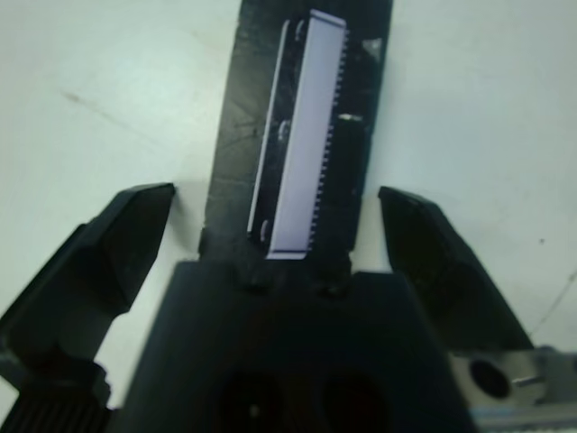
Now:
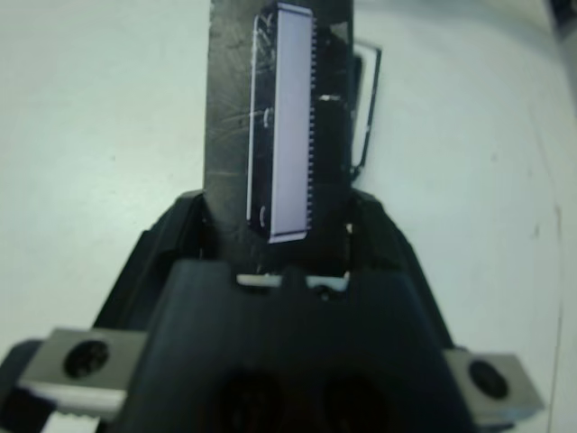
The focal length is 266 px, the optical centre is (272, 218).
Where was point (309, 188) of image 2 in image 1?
moved
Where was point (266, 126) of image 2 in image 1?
moved
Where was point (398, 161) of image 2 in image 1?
out of view
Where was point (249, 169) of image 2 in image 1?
moved
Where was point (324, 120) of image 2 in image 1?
moved
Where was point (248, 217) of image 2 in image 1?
moved
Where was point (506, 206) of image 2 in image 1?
out of view
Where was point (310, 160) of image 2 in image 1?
moved
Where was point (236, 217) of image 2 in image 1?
moved
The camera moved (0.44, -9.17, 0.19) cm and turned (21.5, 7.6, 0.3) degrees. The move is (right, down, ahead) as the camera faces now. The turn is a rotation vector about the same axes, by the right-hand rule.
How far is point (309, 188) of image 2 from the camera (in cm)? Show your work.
Same point in image 1: it moved, so can't triangulate
Estimated depth ≈ 9.9 cm
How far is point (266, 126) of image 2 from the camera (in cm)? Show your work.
Same point in image 1: it moved, so can't triangulate
Estimated depth ≈ 9.9 cm
